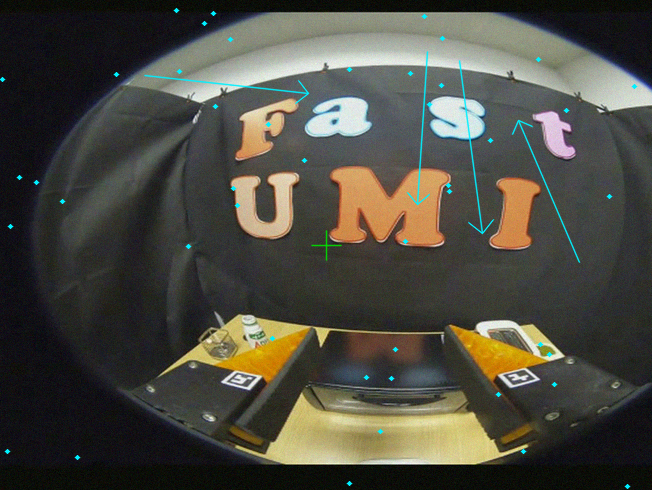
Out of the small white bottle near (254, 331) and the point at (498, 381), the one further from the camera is the small white bottle near (254, 331).
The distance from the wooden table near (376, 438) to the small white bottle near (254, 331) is 0.427 meters.
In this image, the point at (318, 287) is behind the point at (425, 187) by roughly 0.256 meters.
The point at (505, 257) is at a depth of 0.530 meters.
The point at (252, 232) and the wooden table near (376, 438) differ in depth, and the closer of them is the wooden table near (376, 438).
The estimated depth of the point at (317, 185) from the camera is 0.785 meters.
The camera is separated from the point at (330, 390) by 0.321 meters.
